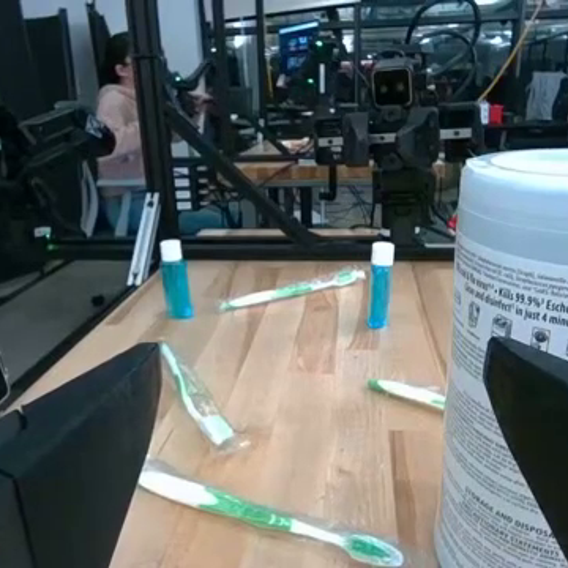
Input: Which side border of the image, right or left, has more space between it and the white cap at column 381, row 246?
[A] right
[B] left
Output: [B]
Input: Would a small leftward shift of the gripper, as seen by the wrist camera, take it toward or away from the white cap at column 381, row 246?
[A] away from
[B] toward
Output: [A]
